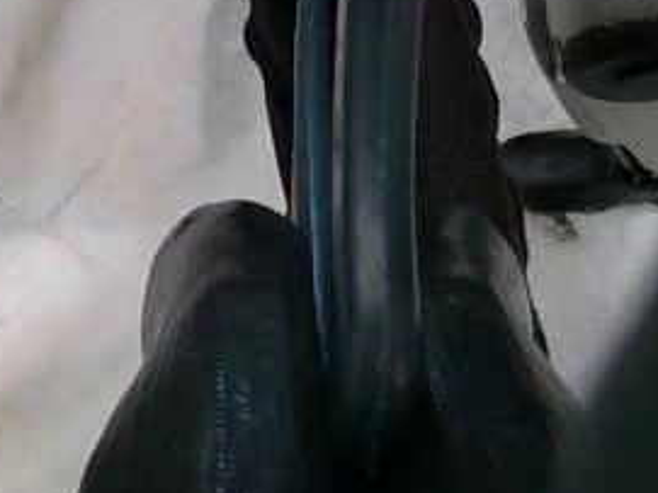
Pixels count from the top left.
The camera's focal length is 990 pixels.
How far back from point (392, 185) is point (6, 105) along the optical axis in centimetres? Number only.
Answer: 85.4
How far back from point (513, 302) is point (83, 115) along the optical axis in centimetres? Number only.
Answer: 82.6
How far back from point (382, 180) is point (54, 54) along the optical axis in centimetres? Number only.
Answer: 85.9
